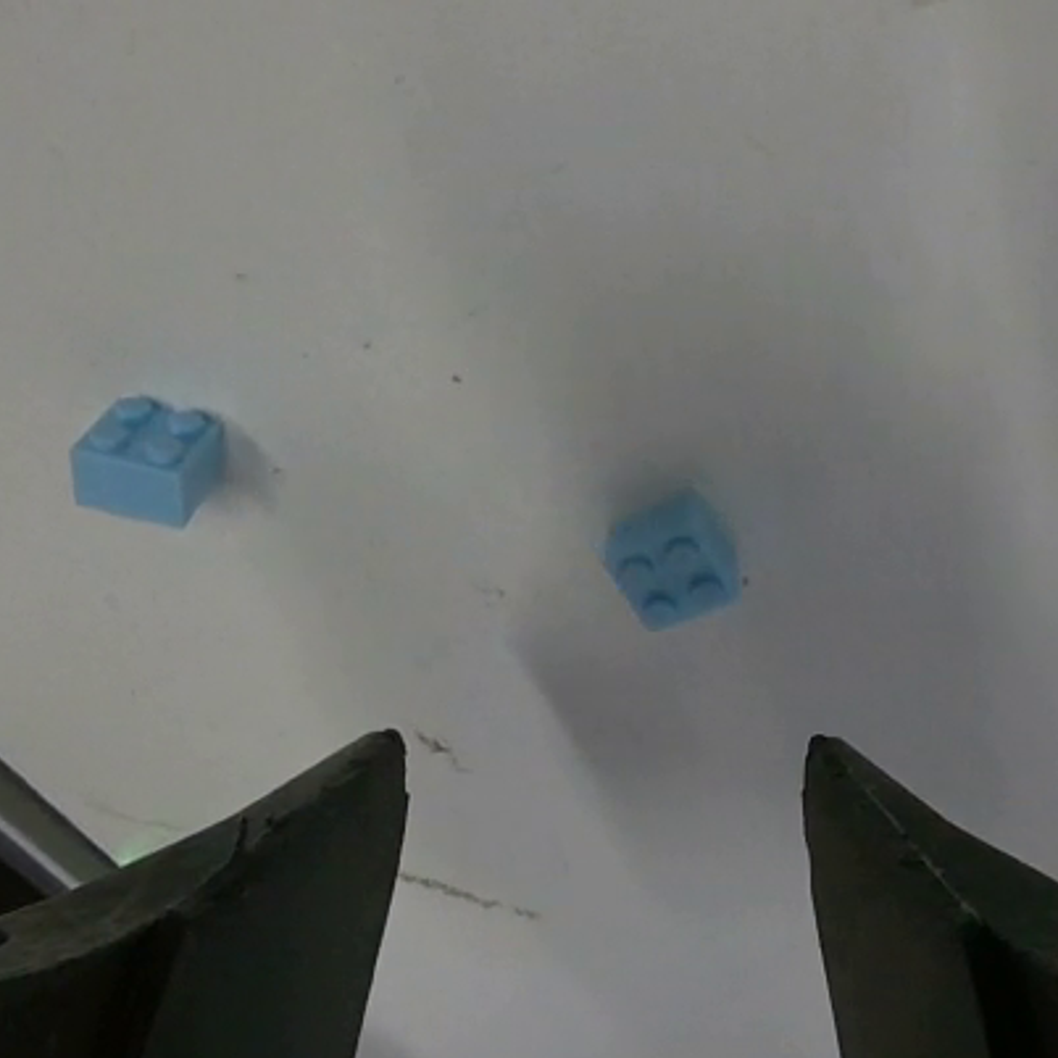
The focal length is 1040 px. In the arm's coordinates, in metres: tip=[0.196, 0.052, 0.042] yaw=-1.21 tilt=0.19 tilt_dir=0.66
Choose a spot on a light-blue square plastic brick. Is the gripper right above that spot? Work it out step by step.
Light-blue square plastic brick: at (151, 459)
Spot straight below the gripper: (619, 599)
Error right in the picture ≈ -0.066 m
Error up in the picture ≈ 0.034 m
Picture right, in the arm's axes = (cos(yaw), sin(yaw)) = (cos(-1.21), sin(-1.21)) = (0.353, -0.936)
Picture up, in the arm's axes = (-sin(yaw), cos(yaw)) = (0.936, 0.353)
Move = error right × picture right + error up × picture up = -0.066 × (0.353, -0.936) + 0.034 × (0.936, 0.353) = (0.009, 0.074) m
Goal = tip + move = (0.196, 0.052) + (0.009, 0.074) = (0.205, 0.126) m
Distance to move = √(0.009² + 0.074²) = 0.075 m
Lined up (within 0.02 m)? 0.075 ≥ 0.02, so no
